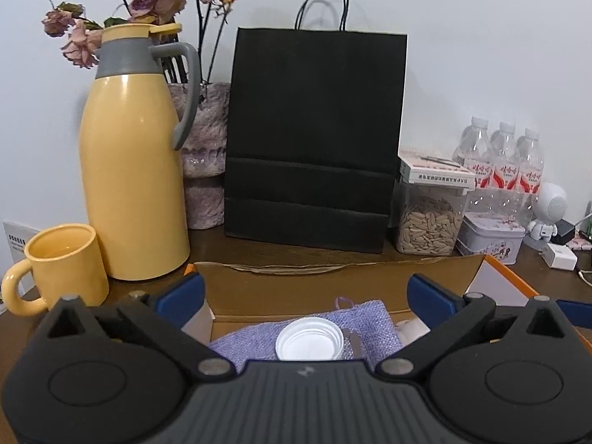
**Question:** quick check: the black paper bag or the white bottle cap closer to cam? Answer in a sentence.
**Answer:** The closer one is the white bottle cap.

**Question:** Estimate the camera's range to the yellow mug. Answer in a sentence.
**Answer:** Its depth is about 23.8 cm.

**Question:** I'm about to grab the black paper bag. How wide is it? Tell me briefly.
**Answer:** Maybe 24.8 cm.

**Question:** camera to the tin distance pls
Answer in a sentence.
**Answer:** The tin sits about 42.4 cm away.

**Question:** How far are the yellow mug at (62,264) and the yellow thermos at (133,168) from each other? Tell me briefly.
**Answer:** Best guess: 13.3 cm.

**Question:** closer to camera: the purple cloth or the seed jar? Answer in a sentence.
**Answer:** The purple cloth is closer.

